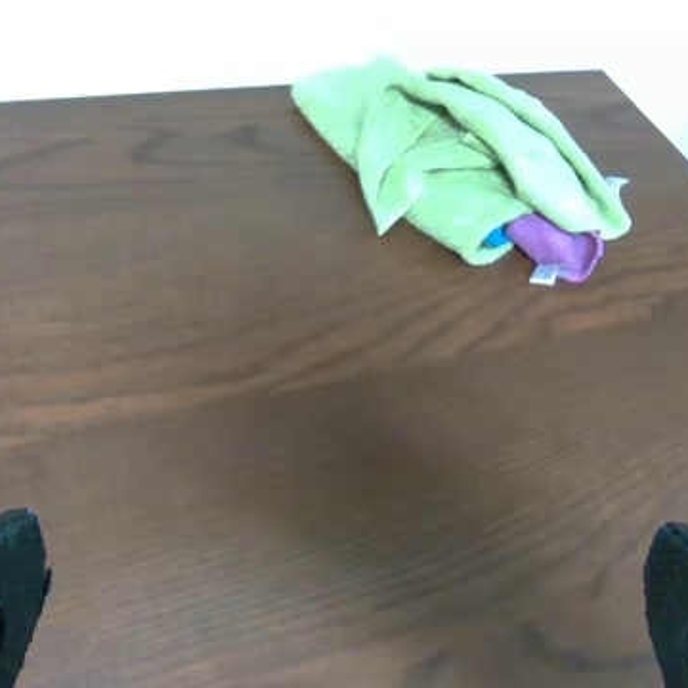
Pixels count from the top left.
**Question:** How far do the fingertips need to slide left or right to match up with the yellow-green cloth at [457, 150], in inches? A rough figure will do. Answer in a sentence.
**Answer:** The off-center distance of the yellow-green cloth at [457, 150] from the gripper centerline is 4 inches right.

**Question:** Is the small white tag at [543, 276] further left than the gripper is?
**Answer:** Nope

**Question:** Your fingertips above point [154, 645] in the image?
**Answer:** Yep.

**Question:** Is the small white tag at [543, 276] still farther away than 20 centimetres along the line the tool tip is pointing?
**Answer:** Yep

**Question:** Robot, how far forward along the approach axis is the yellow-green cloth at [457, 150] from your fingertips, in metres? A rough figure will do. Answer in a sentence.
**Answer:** The gripper's remaining advance to be level with the yellow-green cloth at [457, 150] is 0.44 metres.

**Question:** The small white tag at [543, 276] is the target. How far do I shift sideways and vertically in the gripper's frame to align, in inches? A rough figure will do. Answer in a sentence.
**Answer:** In the gripper's frame, pointing the fingers straight at the small white tag at [543, 276] calls for a shift of 6 inches right and 3 inches down.

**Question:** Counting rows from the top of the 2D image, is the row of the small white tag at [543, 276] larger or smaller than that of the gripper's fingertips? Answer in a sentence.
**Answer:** The row number is smaller for the small white tag at [543, 276].

